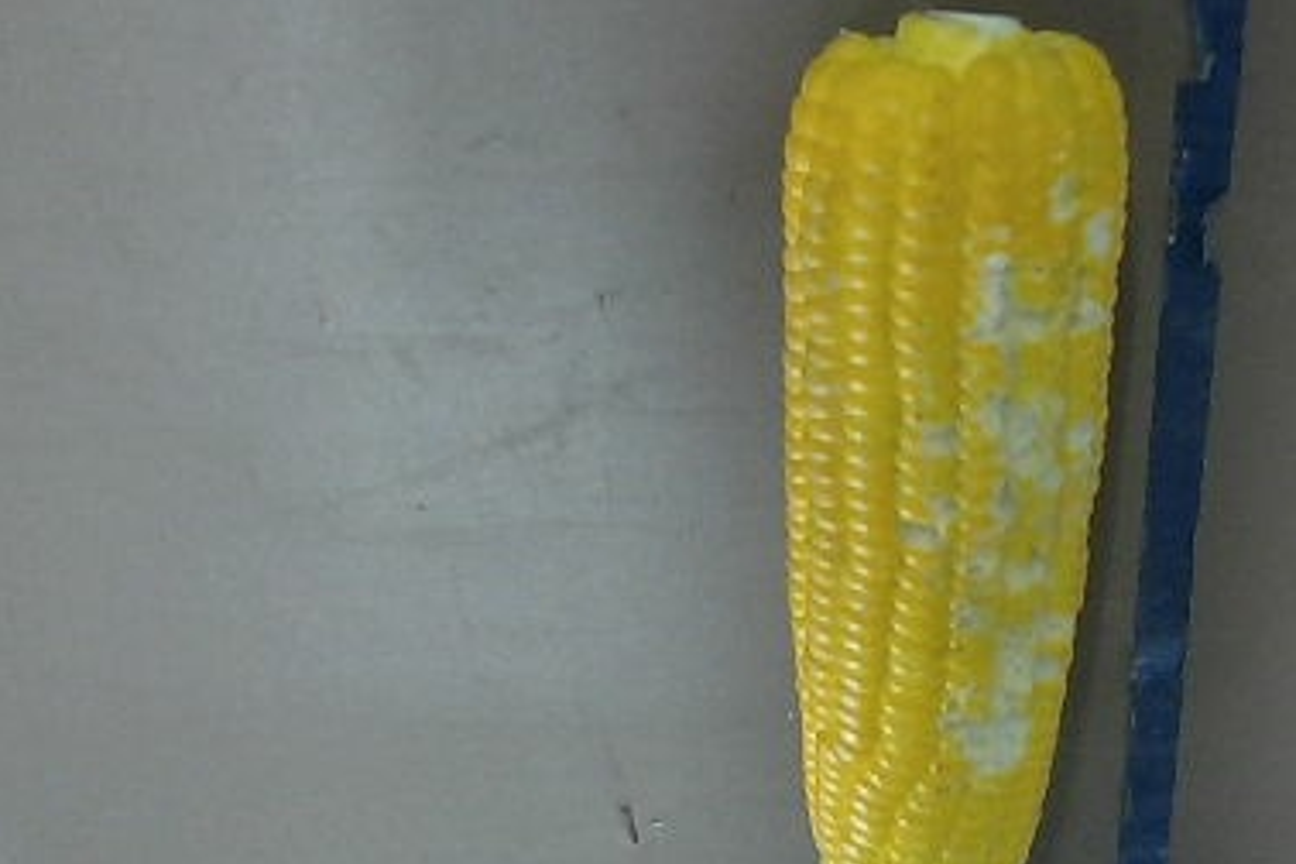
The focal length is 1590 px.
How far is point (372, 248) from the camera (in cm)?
27.7
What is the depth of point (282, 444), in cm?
29.2
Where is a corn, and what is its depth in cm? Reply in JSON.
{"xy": [951, 190], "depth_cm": 22.5}
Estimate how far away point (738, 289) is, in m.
0.280
